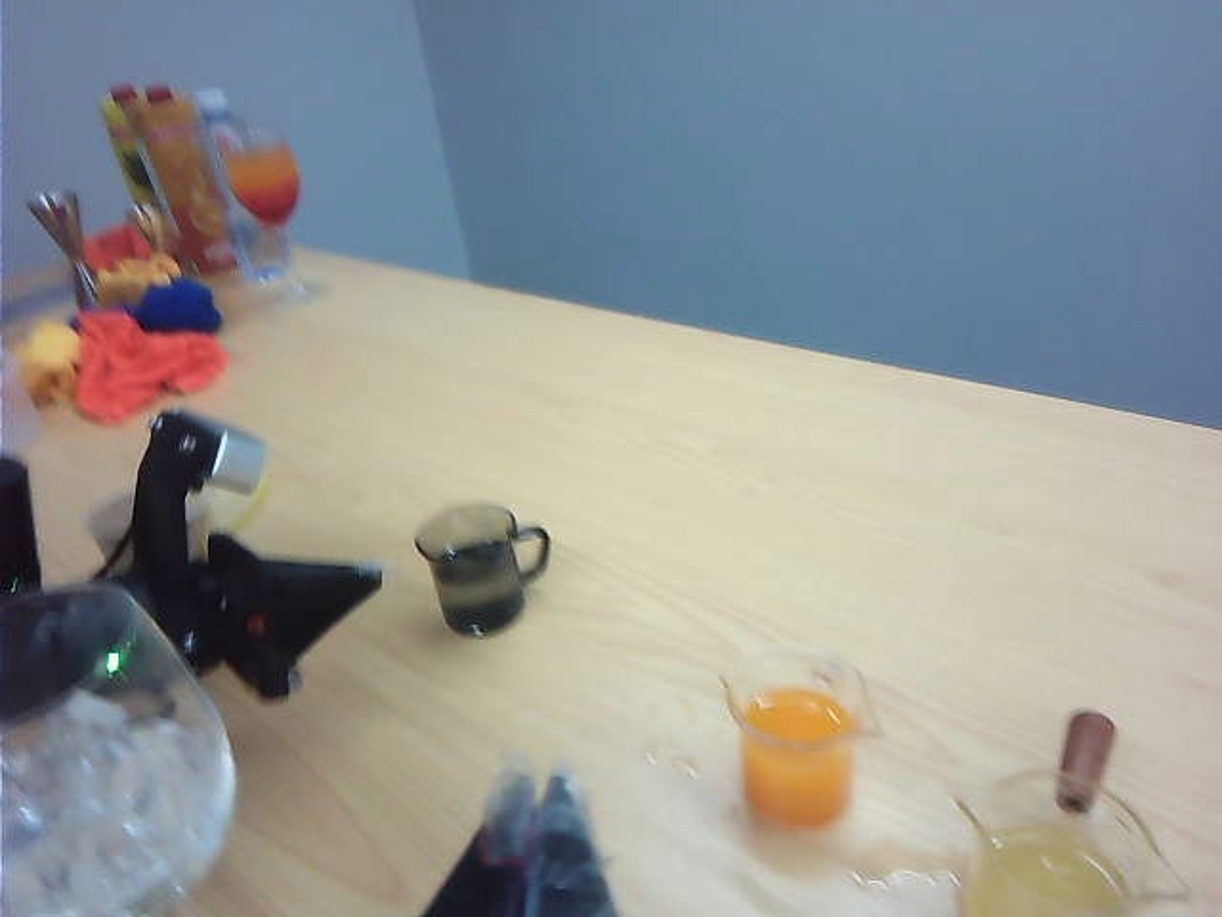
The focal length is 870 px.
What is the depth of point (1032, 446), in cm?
62.3
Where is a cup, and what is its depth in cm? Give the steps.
Pixel: (480, 570)
Endpoints: (468, 504), (513, 619)
Size in pixels = √((513 - 468)² + (619 - 504)²) = 123 px
Real size ≈ 7.6 cm
Depth = focal length · real size / size in pixels = 870 · 7.6 / 123 = 53.8 cm
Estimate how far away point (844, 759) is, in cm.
37.5
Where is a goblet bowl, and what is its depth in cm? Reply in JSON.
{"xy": [96, 767], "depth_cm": 24.8}
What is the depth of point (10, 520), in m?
0.335
